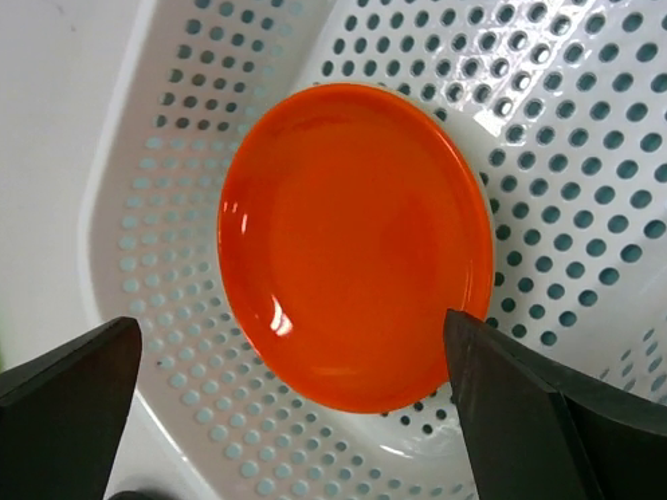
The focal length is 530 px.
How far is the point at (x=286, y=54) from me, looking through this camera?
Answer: That's 0.267 m.
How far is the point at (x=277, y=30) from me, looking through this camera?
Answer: That's 0.255 m.
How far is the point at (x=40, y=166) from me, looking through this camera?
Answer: That's 0.434 m.
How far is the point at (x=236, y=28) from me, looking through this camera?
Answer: That's 0.242 m.
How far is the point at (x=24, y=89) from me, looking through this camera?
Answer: That's 0.432 m.
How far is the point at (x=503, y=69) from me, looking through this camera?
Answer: That's 0.224 m.
